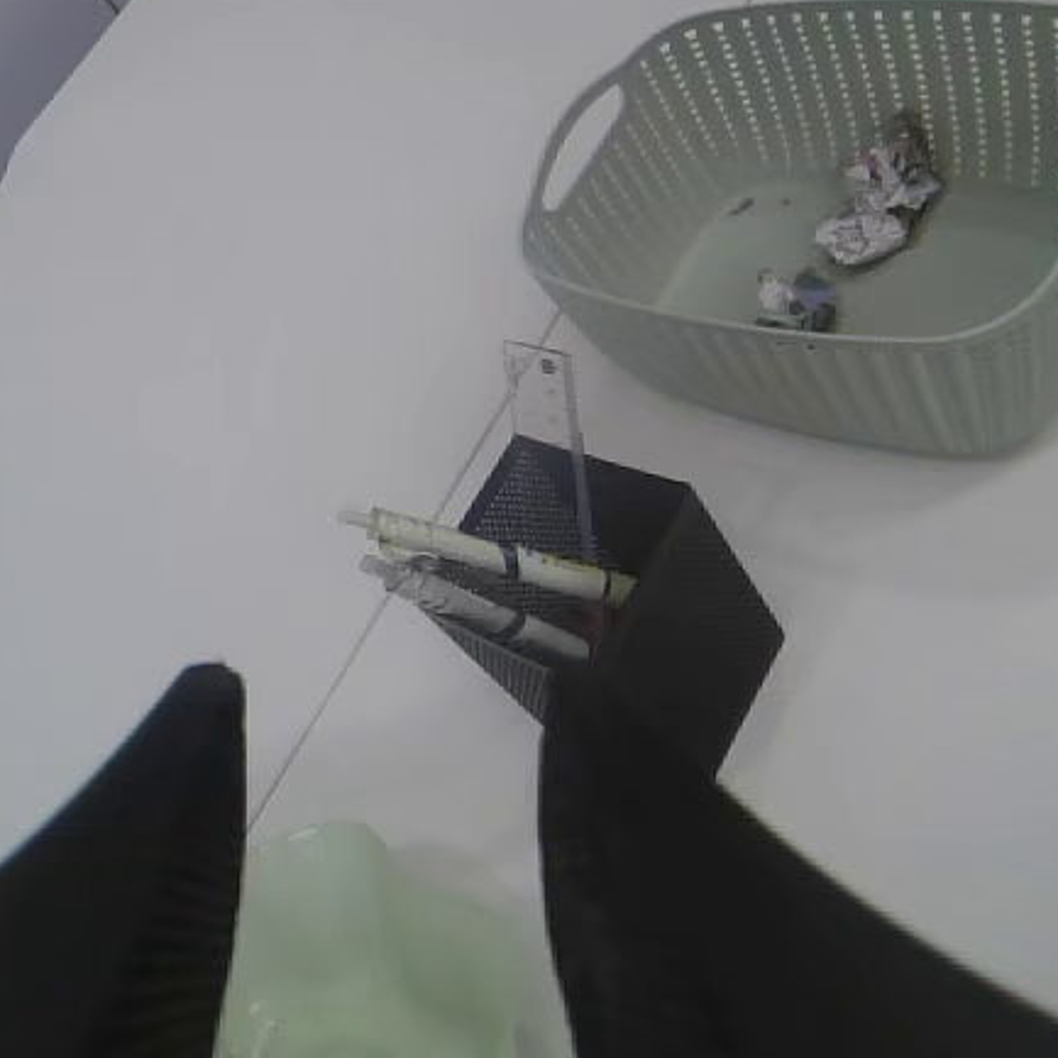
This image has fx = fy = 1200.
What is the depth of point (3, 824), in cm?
59.3
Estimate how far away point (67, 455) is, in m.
0.737
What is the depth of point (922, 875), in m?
0.378
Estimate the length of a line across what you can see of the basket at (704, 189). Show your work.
Actual size ≈ 17.4 cm
Edges: (813, 434), (854, 1)
Apparent size = √((854 − 813)² + (434 − 1)²) = 435 px
